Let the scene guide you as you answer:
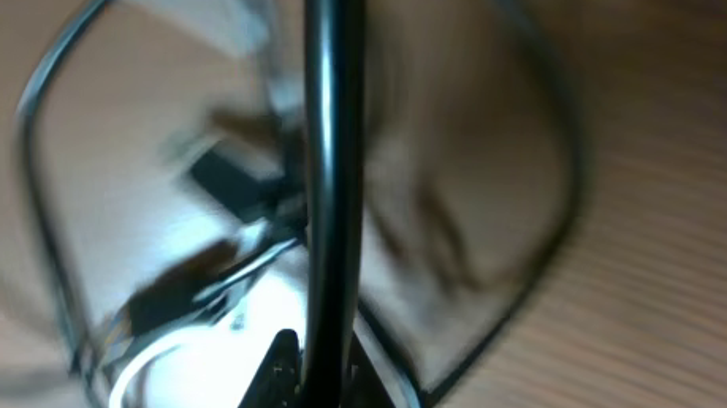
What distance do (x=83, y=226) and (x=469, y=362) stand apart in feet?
0.42

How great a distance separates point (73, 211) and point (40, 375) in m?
0.06

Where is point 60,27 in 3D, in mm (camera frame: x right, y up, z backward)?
(-91, 53, -144)

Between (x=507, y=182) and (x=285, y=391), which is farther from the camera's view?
(x=507, y=182)

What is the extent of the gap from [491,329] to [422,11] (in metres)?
0.09

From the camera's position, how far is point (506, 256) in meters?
0.15

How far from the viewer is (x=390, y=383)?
0.16 metres

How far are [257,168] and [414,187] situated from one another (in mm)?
45

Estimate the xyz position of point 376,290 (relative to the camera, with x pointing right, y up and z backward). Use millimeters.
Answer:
(3, -25, -153)

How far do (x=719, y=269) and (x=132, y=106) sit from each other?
16.8 centimetres

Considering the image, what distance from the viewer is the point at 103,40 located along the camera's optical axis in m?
0.14

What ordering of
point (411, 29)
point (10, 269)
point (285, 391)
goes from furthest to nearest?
point (10, 269) > point (411, 29) > point (285, 391)

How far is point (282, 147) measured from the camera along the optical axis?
147mm

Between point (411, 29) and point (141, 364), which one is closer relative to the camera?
point (411, 29)

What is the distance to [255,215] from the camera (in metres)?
0.15

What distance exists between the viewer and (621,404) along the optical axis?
6.10 inches

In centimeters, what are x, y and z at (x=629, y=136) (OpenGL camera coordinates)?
(6.8, 1.7, -14.0)

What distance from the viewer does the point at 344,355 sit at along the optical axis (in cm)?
7.0

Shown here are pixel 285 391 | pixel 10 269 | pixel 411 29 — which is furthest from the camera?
pixel 10 269

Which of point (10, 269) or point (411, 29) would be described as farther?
point (10, 269)

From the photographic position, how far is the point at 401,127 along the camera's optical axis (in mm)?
143

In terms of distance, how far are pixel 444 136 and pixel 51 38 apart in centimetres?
12.0

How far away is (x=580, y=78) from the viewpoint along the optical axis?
0.452ft
